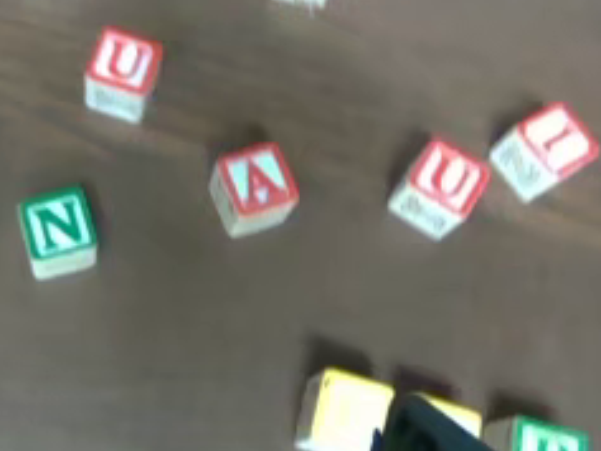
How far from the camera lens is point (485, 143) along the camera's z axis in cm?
44.7

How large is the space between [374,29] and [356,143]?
0.070 meters

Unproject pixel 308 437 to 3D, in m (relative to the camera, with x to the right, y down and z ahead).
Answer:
(0.001, 0.086, 0.352)

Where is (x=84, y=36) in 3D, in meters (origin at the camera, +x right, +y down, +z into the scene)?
(-0.112, -0.098, 0.412)

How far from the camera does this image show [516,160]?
1.399 ft

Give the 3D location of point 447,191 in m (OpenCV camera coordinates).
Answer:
(0.064, -0.016, 0.396)

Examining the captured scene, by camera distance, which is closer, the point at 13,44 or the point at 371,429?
the point at 371,429

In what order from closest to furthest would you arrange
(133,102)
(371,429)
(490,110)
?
(371,429) → (133,102) → (490,110)

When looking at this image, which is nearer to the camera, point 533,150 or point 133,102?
point 133,102

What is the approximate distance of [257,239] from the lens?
39.9 cm

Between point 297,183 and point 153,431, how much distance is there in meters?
0.137

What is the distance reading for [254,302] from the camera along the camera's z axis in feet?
1.274

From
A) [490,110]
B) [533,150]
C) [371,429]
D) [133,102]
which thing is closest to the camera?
[371,429]

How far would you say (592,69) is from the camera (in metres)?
0.478

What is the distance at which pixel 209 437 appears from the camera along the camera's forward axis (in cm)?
36.4

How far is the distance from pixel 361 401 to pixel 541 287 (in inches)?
4.77

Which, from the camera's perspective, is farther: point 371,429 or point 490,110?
point 490,110

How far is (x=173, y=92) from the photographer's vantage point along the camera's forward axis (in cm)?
41.4

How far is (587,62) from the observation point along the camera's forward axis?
480 millimetres

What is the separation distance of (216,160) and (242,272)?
0.188 ft

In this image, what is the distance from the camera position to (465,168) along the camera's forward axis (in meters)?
0.403

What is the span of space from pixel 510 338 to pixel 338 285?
0.270ft

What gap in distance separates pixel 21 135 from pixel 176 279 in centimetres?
10.4
